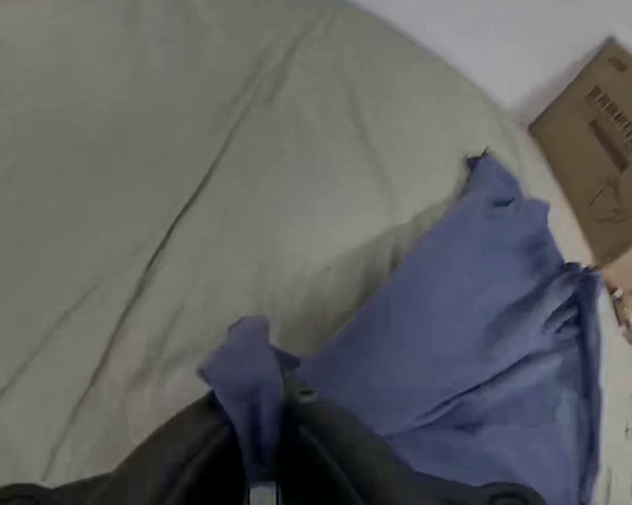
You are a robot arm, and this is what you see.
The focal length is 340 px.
Can you tell how much farther the camera is from the spot at pixel (304, 121) than from the spot at pixel (56, 442) in cm? Approx. 20 cm
Can you tell how much farther the camera is from the spot at pixel (442, 156) than from the spot at pixel (349, 288) in cm? Approx. 20 cm
Is the spot at pixel (325, 260) less than 16 cm from the camera? No
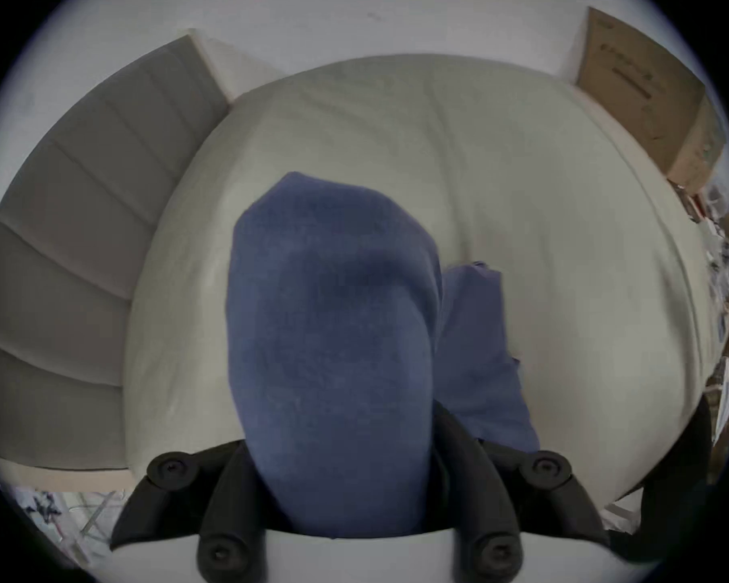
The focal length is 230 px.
Can you tell how much farther the camera is from the spot at pixel (504, 210) than from the spot at pixel (531, 400) in cm? Approx. 7 cm
Can you tell how much farther the camera is from the spot at pixel (212, 129) than from the spot at pixel (543, 366) in cm? Approx. 31 cm
Is the spot at pixel (248, 170) less than 50 cm from the camera? Yes
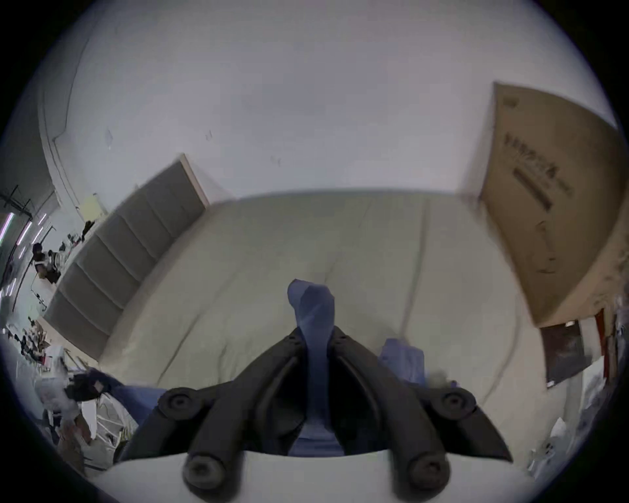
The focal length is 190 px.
Can you tell how much farther the camera is from the spot at pixel (172, 256) than from the spot at pixel (355, 317) in cm? Approx. 36 cm
Can you tell how much farther the camera is from the spot at pixel (220, 257) than from the spot at pixel (341, 271) in cm? Approx. 15 cm
Is the spot at pixel (327, 268) less than 20 cm from the camera? No
